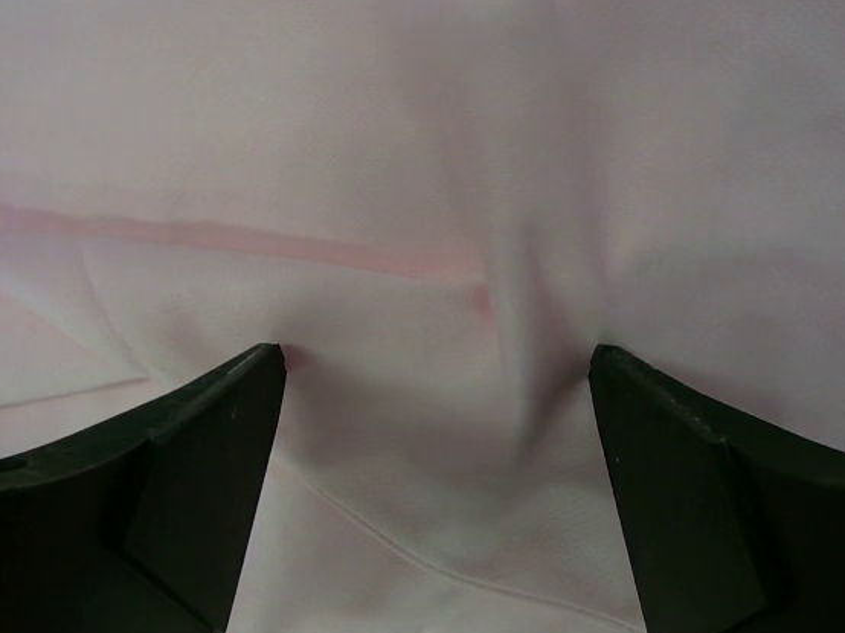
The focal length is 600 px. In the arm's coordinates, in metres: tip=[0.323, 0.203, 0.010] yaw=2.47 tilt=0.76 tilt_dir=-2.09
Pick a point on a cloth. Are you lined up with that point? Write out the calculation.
Cloth: at (447, 151)
Going straight down, the gripper lands at: (434, 359)
Error right in the picture ≈ 0.004 m
Error up in the picture ≈ 0.050 m
Picture right, in the arm's axes = (cos(yaw), sin(yaw)) = (cos(2.47), sin(2.47)) = (-0.783, 0.622)
Picture up, in the arm's axes = (-sin(yaw), cos(yaw)) = (-0.622, -0.783)
Move = error right × picture right + error up × picture up = 0.004 × (-0.783, 0.622) + 0.050 × (-0.622, -0.783) = (-0.034, -0.037) m
New position = tip + move = (0.323, 0.203) + (-0.034, -0.037) = (0.289, 0.166) m
Length of the move = √((-0.034)² + (-0.037)²) = 0.050 m
Lined up (within 0.02 m)? 0.050 ≥ 0.02, so no
